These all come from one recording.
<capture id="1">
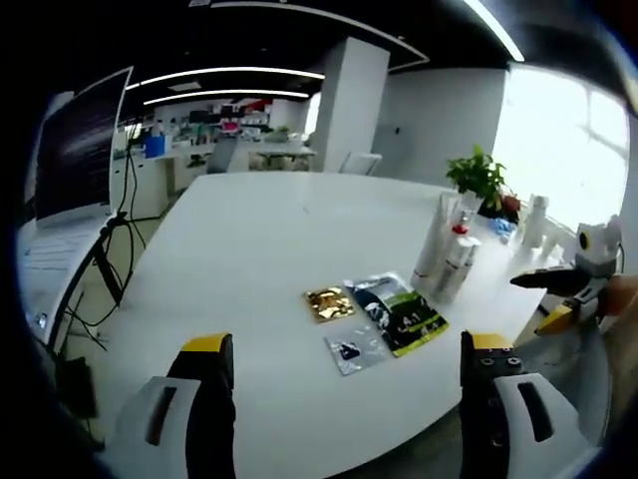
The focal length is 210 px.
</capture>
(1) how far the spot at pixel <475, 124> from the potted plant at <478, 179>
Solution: about 1.77 metres
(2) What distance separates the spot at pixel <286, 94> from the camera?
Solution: about 4.42 metres
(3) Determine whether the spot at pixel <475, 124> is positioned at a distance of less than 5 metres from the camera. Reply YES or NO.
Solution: YES
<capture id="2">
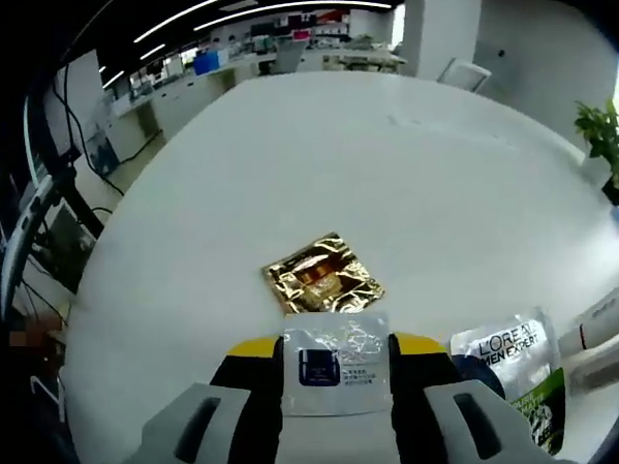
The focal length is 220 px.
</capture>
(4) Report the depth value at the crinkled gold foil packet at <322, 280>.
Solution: about 0.14 metres
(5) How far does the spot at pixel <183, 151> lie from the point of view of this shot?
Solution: about 0.31 metres
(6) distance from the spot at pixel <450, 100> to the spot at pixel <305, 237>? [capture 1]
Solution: about 2.91 metres
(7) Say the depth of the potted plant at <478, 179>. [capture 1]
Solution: about 0.87 metres
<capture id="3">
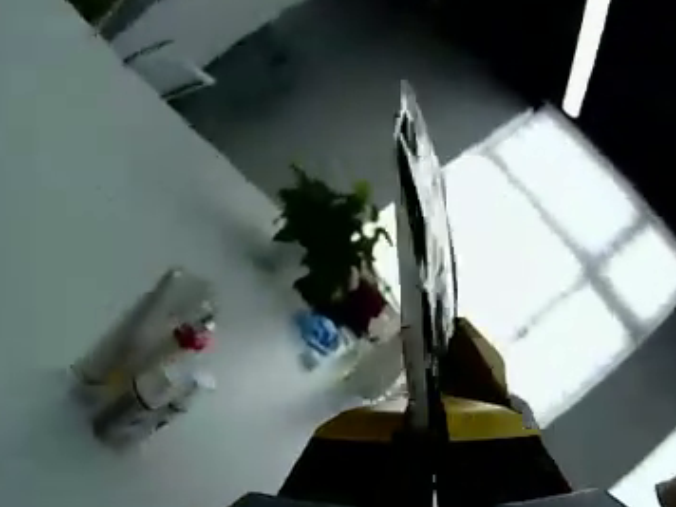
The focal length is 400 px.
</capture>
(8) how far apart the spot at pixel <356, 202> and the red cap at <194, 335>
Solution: about 0.89 metres
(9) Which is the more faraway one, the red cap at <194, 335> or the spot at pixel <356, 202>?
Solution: the spot at pixel <356, 202>
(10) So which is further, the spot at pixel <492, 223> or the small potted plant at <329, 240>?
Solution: the spot at pixel <492, 223>
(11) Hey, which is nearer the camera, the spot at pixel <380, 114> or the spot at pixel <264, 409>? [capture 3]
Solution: the spot at pixel <264, 409>
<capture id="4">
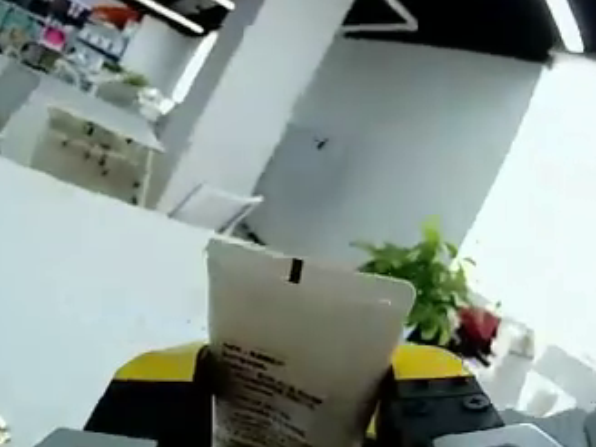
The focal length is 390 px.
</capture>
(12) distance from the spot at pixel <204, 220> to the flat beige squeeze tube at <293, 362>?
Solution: about 1.40 metres
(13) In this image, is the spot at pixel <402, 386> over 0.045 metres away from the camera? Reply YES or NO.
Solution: YES
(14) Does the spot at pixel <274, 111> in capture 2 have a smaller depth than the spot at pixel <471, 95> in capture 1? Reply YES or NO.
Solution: YES
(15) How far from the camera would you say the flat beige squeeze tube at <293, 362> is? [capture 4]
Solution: about 0.10 metres
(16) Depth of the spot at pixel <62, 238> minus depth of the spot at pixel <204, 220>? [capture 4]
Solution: about -0.74 metres
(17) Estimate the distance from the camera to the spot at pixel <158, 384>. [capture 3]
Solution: about 0.28 metres
